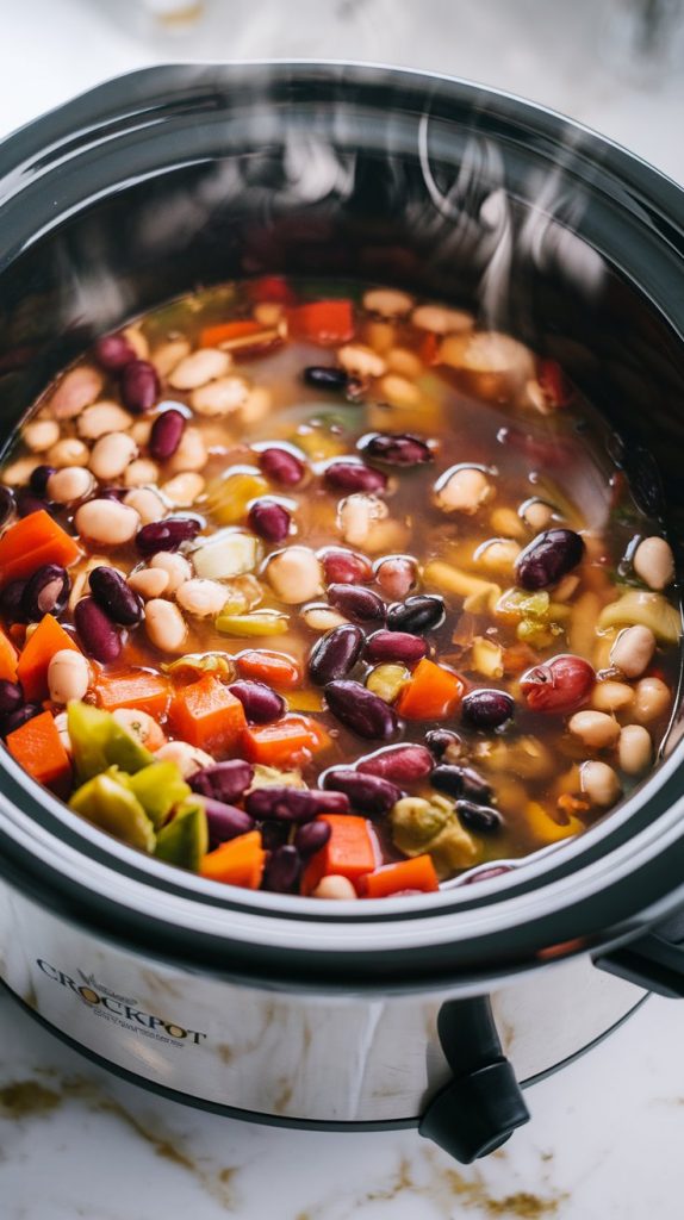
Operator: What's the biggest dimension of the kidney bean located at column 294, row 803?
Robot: approximately 0.8 inches
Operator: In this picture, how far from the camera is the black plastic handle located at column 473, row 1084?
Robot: approximately 14.1 inches
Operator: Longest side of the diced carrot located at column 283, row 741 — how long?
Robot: approximately 0.7 inches
